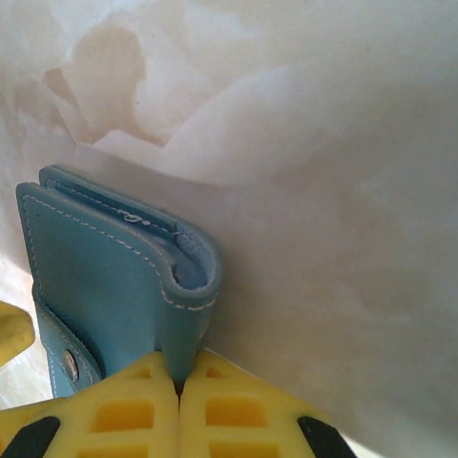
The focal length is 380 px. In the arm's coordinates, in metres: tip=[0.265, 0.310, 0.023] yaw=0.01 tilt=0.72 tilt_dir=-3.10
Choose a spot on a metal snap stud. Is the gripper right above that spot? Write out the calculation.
Metal snap stud: at (71, 367)
Where the gripper would land: (208, 349)
Gap right in the image: about -0.035 m
Gap up in the image: about -0.014 m
Image right, in the arm's axes = (cos(yaw), sin(yaw)) = (cos(0.01), sin(0.01)) = (1.000, 0.010)
Image up, in the arm's axes = (-sin(yaw), cos(yaw)) = (-0.010, 1.000)
Move = gap right * image right + gap up * image up = -0.035 * (1.000, 0.010) + (-0.014) * (-0.010, 1.000) = (-0.035, -0.014) m
New position = tip + move = (0.265, 0.310) + (-0.035, -0.014) = (0.230, 0.296) m
Length of the move = sqrt((-0.035)^2 + (-0.014)^2) = 0.038 m
Lined up (within 0.02 m)? 0.038 >= 0.02, so no
